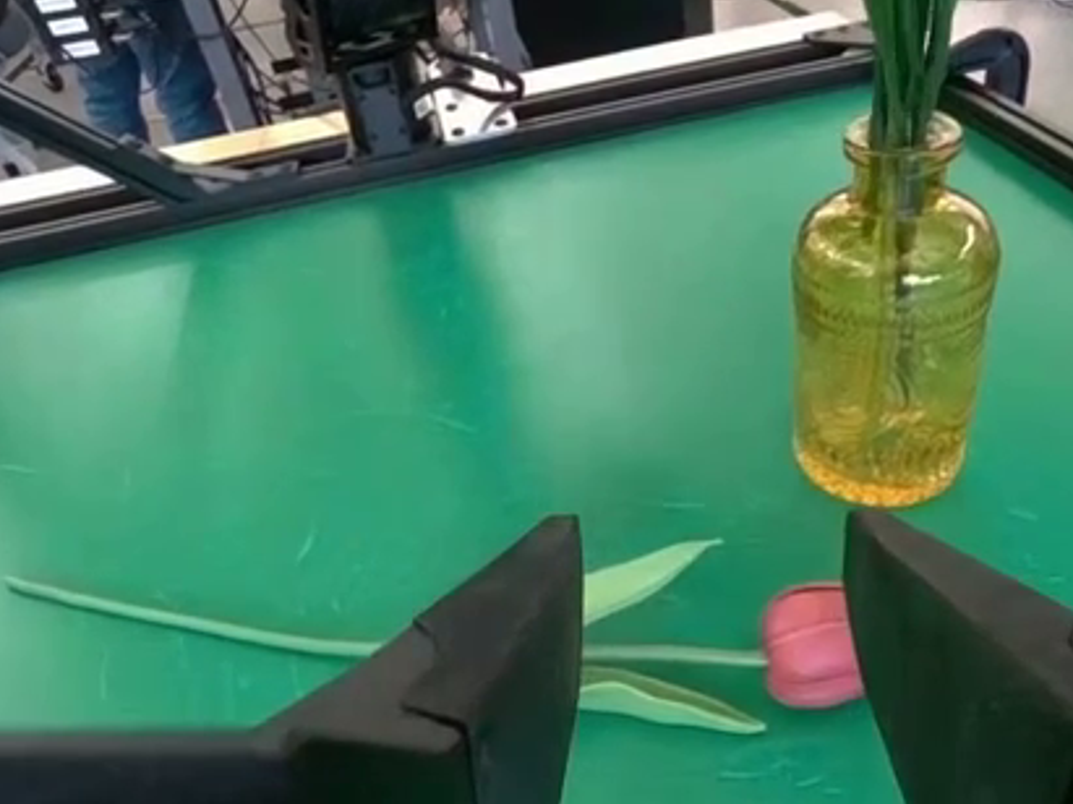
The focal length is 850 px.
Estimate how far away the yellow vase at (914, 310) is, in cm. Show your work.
True size ≈ 5.2 cm
Opposite edges: (794, 310), (988, 310)
Size in the image = 988 − 794 = 194 px
Distance = focal length × true size / size in the image = 850 × 5.2 / 194 = 22.8 cm
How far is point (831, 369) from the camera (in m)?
0.24
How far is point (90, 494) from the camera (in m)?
0.37
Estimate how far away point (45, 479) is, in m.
0.38
